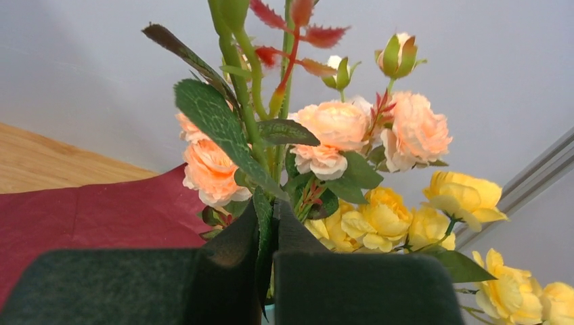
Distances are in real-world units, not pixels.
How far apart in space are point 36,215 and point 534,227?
0.892m

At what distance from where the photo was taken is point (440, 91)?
43.1cm

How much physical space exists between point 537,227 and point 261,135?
544mm

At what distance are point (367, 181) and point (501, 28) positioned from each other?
0.997 ft

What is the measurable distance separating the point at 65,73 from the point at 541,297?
2.558 feet

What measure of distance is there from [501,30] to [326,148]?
0.313 m

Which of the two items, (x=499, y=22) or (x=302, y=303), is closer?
(x=302, y=303)

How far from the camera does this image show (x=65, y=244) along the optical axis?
21.50 inches

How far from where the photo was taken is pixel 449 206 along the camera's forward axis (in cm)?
22.7

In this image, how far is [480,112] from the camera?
437 mm

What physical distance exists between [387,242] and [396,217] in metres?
0.027

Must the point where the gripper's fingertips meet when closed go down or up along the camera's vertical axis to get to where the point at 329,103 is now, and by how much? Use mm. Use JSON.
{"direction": "up", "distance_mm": 70}

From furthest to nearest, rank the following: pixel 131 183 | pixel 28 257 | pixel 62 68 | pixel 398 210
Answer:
1. pixel 131 183
2. pixel 62 68
3. pixel 28 257
4. pixel 398 210

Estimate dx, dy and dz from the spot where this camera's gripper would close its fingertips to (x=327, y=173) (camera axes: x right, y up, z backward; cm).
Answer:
(4.1, 0.9, -8.8)

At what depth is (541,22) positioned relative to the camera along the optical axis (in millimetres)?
351

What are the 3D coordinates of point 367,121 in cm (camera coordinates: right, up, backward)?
(7.0, 3.3, -24.6)

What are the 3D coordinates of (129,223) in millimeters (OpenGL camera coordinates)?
(-322, -131, -601)

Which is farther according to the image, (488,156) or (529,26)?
(488,156)

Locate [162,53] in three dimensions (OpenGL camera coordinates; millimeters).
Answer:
(-208, 183, -492)

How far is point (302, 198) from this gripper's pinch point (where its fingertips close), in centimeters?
15.7

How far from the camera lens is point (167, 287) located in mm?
31

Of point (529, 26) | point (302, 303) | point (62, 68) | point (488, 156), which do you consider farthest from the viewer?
point (62, 68)

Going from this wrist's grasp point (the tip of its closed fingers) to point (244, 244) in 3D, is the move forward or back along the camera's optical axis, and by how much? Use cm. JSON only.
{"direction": "back", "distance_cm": 6.9}

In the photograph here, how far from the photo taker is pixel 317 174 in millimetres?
248

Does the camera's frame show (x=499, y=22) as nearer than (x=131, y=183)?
Yes

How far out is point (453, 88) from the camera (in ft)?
1.395

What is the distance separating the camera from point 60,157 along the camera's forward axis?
0.677 meters
